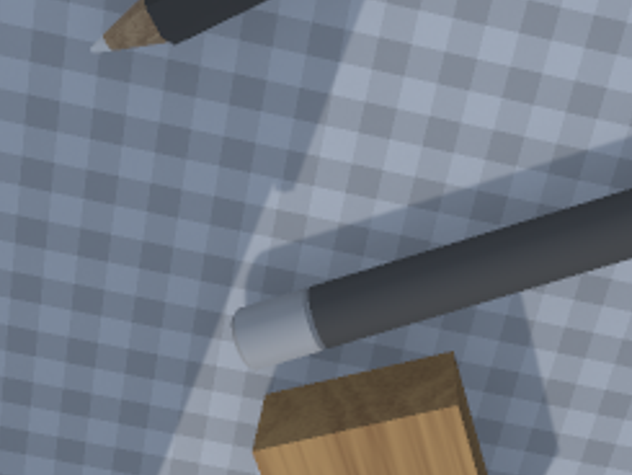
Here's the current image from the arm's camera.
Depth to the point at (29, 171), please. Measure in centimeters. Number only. 18.6
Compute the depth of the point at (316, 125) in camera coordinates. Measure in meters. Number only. 0.179
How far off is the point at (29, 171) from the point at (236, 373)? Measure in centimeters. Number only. 5.0
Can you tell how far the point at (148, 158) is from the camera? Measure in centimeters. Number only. 18.4
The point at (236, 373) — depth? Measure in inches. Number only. 7.8
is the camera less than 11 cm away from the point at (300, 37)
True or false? false
